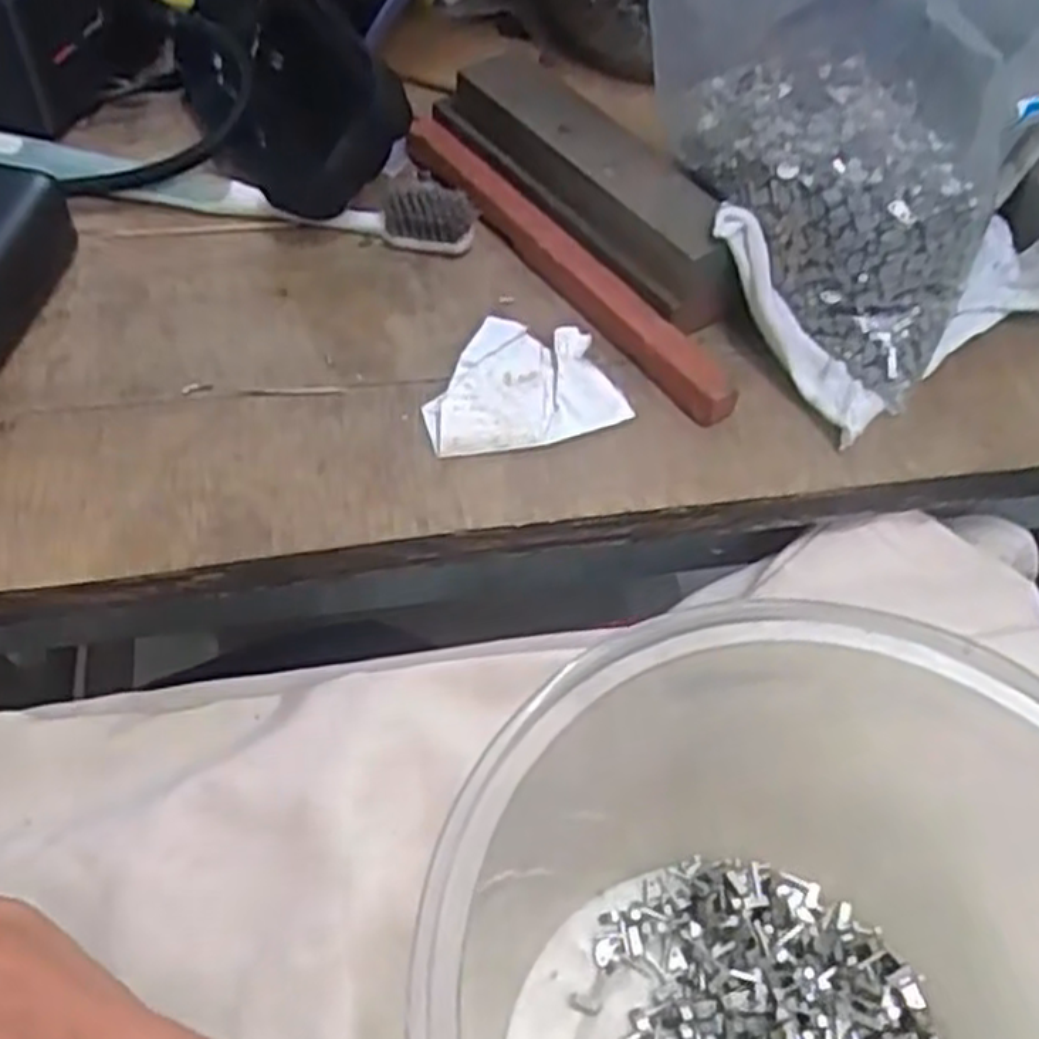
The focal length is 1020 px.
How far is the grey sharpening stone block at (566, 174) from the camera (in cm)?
31.0
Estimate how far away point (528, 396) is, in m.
0.273
